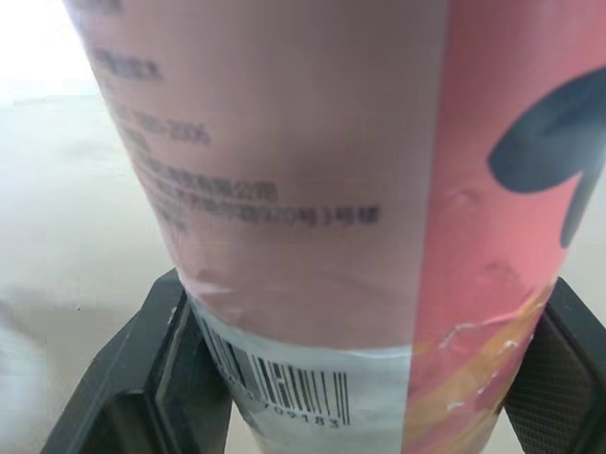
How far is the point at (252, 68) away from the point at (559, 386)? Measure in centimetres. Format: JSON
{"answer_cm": 6.3}

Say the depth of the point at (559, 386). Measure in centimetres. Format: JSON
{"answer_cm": 6.0}

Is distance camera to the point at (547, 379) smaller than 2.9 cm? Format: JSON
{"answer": false}

